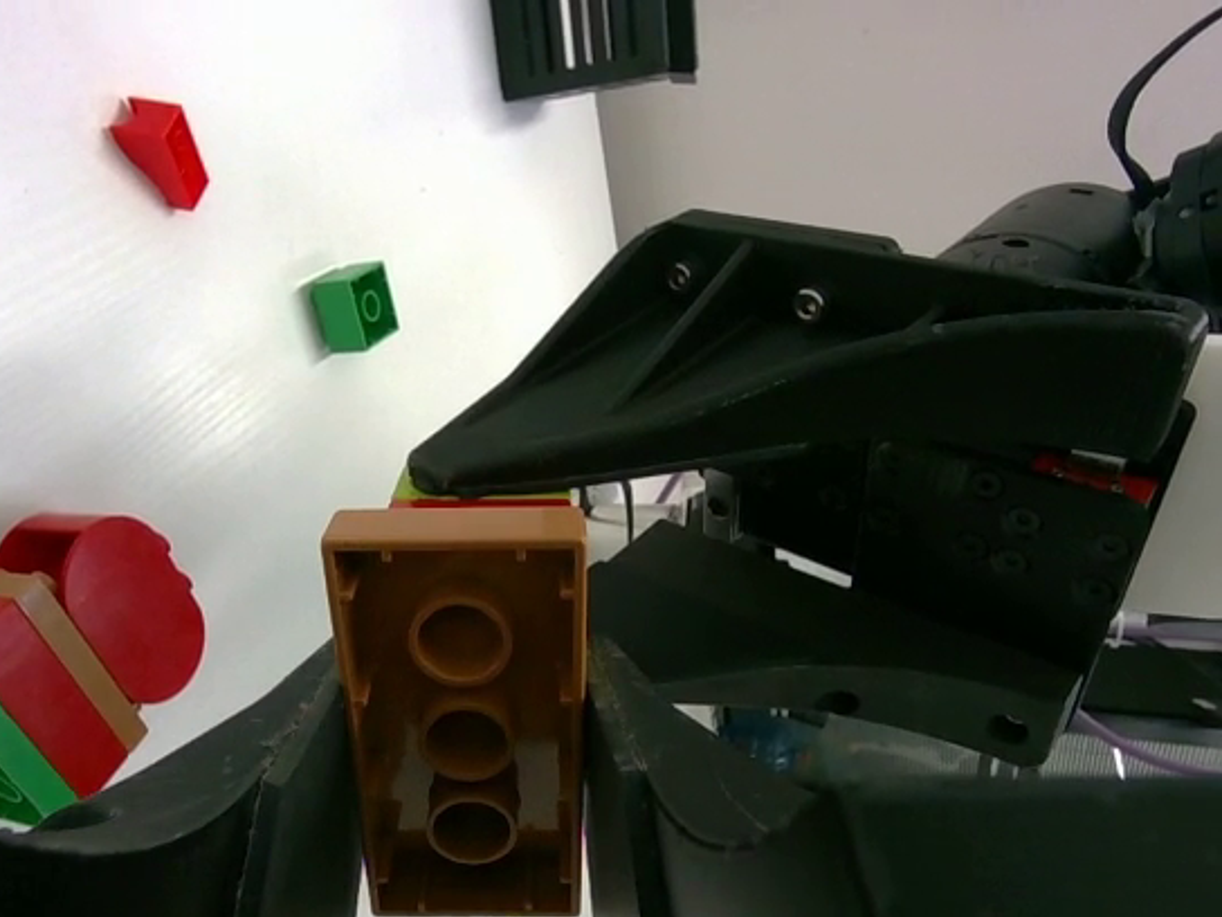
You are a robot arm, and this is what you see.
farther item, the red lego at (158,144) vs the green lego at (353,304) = the green lego
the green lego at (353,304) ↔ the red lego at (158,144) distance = 4 in
